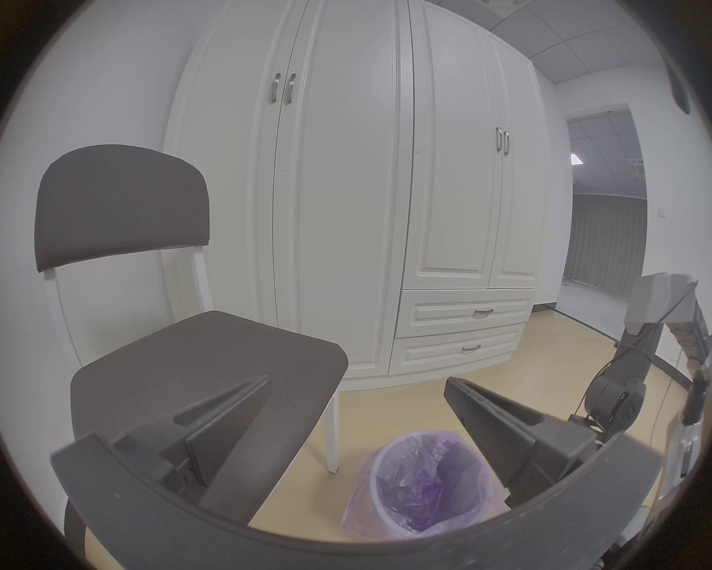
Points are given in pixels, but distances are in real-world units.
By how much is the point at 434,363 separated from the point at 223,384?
0.788 metres

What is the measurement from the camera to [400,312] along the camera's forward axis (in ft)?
2.124

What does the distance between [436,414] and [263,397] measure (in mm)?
771

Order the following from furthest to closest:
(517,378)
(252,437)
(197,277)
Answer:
(517,378), (197,277), (252,437)

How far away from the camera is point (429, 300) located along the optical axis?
2.138 feet

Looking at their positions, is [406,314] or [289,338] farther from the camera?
[406,314]

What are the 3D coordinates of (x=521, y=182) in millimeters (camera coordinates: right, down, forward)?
(698, -433, 589)

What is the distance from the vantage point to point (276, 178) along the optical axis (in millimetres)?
466

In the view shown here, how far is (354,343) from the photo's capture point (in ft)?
2.156

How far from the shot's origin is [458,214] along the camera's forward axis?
0.584 m

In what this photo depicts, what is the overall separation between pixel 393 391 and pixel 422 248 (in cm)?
58.7

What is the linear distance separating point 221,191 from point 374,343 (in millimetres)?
693

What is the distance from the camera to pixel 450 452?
1.002 ft

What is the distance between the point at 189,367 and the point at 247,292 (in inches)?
14.22

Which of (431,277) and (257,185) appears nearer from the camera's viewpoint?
(257,185)

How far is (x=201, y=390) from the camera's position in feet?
0.580

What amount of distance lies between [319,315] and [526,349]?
1.362 metres

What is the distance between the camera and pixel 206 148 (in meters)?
0.397

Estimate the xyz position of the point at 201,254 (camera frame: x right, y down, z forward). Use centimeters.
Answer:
(-37.1, -7.5, 38.4)

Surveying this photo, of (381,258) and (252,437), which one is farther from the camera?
(381,258)

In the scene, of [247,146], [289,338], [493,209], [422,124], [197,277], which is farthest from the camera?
[493,209]

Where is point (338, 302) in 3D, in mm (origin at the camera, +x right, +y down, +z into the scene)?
(-55, 55, 602)

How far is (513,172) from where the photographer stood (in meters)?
0.570
